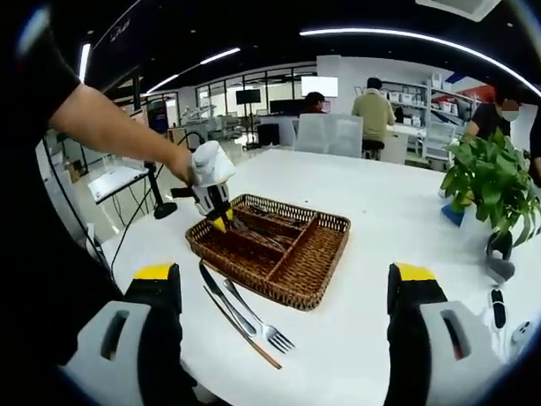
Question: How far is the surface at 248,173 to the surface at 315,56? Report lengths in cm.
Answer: around 524.4 cm

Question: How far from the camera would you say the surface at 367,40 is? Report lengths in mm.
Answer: around 2601 mm

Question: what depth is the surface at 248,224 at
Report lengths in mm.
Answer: around 531 mm

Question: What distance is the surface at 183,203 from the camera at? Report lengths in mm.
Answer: around 694 mm

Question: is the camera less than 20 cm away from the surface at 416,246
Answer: no

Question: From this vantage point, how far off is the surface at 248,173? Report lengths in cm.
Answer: around 92.3 cm

